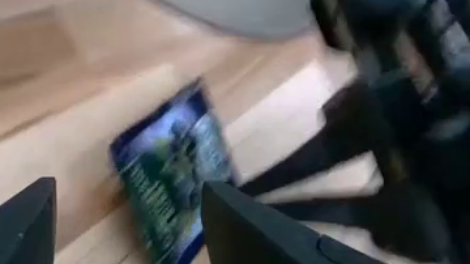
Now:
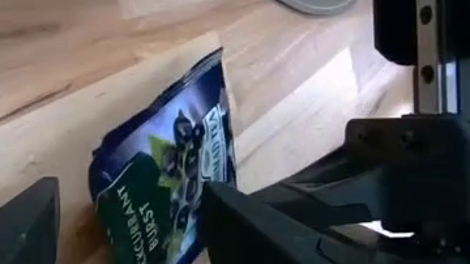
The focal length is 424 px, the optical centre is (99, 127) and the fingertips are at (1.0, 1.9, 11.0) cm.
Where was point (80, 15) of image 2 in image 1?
[49, 65]
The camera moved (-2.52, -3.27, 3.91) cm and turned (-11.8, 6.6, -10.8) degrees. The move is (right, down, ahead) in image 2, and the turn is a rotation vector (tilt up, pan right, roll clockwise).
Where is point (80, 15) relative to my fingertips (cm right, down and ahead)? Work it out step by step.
Match in image 1: (49, 65)
Lens distortion: small
With the camera's turn undone = (49, 65) rotated by (11.8, -6.6, 10.8) degrees = (17, -44)
Disparity in x = 17 - 80 = -63 px
Pixels from centre = 17 - 99 = -82 px
Depth = (focal length * move right - pixels from centre * move ahead) / disparity = (424 * (-2.52) - (-82) * 3.91) / (-63) = (-1068.48 - (-320.62)) / (-63) = -747.86 / (-63) = 11.9 cm
Right of the camera = (x - centre x) * depth / focal length = (80 - 99) * 11.9 / 424 = -0.5 cm
Down from the camera = (y - centre y) * depth / focal length = (15 - 127) * 11.9 / 424 = -3.1 cm
From the fingertips = (right, down, depth) - fingertips = (-0.5, -3.1, 11.9) - (1.0, 1.9, 11.0) = (-1.5, -5.0, 0.9) cm
If I closed now, would that point be between the fingertips? no
